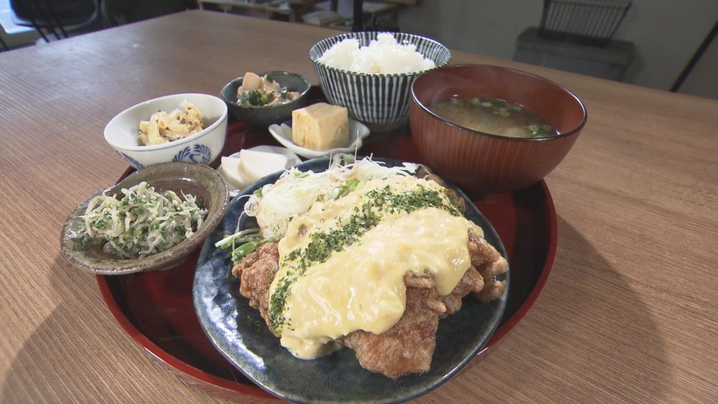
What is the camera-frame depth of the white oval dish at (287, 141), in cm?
34.3
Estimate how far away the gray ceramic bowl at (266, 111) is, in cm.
36.0
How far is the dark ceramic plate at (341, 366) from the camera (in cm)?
19.1
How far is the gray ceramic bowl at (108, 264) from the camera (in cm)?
24.2
